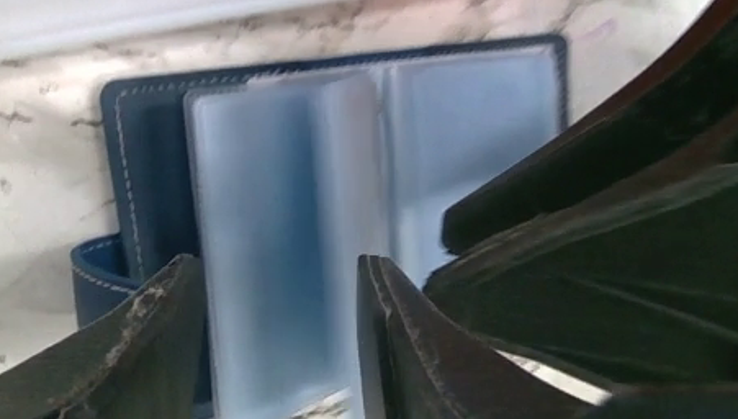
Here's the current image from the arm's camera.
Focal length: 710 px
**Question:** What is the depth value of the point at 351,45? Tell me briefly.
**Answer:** The depth is 21.6 cm.

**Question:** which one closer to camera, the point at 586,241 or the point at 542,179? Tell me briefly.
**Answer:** The point at 586,241, it seems.

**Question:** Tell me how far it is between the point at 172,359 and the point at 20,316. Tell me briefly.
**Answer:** Around 9.5 cm.

